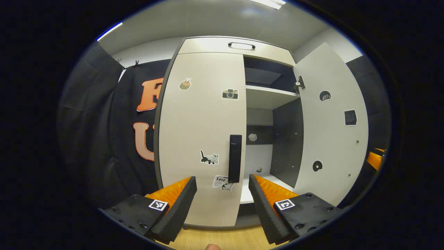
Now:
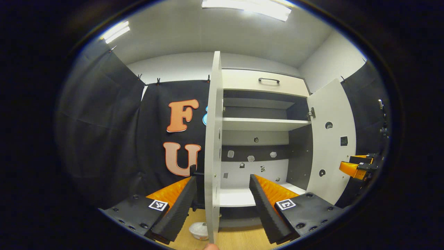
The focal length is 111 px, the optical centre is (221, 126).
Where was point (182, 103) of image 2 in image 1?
[154, 81]
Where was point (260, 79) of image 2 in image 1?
[230, 43]
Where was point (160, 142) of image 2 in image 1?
[131, 123]
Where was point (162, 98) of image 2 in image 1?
[137, 78]
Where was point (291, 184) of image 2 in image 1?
[276, 177]
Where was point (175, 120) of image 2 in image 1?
[146, 99]
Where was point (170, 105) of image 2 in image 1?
[143, 84]
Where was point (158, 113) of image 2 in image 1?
[131, 93]
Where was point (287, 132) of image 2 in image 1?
[271, 110]
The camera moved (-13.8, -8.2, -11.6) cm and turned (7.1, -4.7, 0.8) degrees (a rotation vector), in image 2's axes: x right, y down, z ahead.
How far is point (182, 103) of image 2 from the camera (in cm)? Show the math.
In image 1: (154, 81)
Lens distortion: too large to triangulate
Estimated depth ≈ 93.1 cm
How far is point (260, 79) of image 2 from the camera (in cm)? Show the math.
In image 1: (230, 43)
Lens distortion: too large to triangulate
Estimated depth ≈ 50.6 cm
